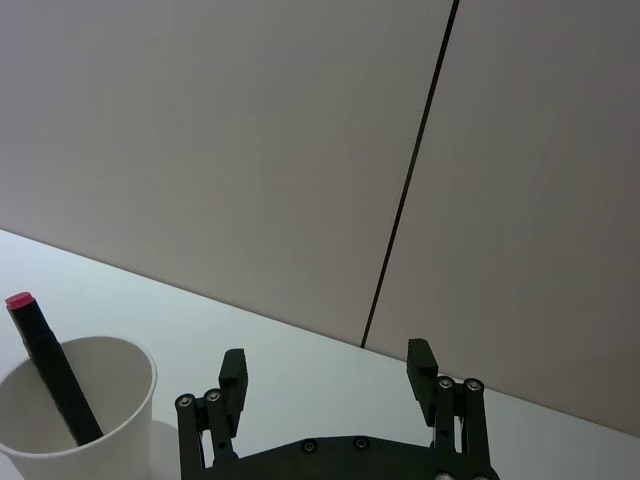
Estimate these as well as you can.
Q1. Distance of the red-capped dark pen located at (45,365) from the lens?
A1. The red-capped dark pen located at (45,365) sits about 0.245 m away.

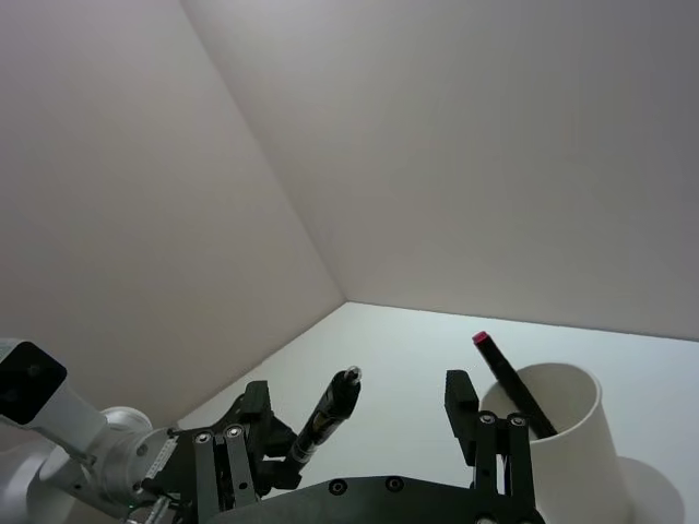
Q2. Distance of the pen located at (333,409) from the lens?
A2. The pen located at (333,409) sits about 0.167 m away.

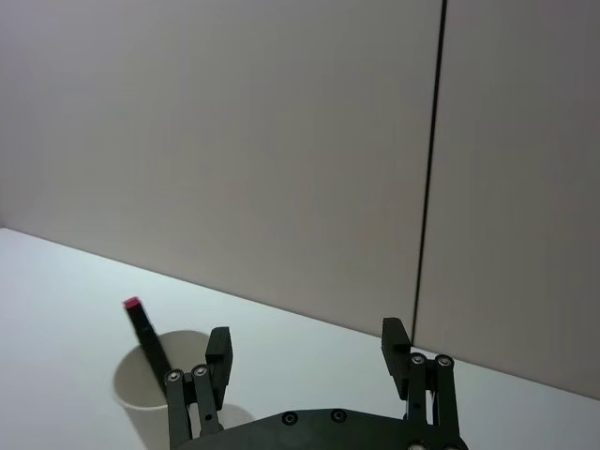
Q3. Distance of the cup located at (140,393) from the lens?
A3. The cup located at (140,393) sits about 0.318 m away.

